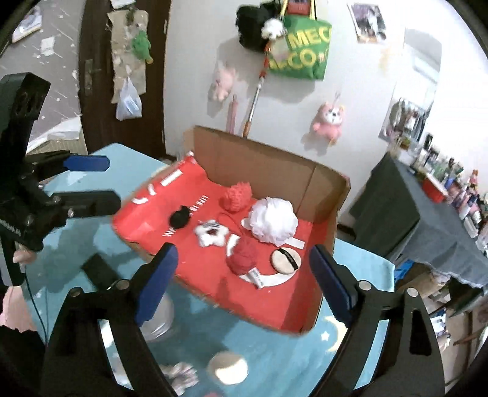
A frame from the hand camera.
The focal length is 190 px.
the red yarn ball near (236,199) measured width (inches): 2.7
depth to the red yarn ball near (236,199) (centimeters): 36.0
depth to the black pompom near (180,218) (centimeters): 33.3
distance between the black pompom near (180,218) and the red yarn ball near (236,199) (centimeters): 11.2
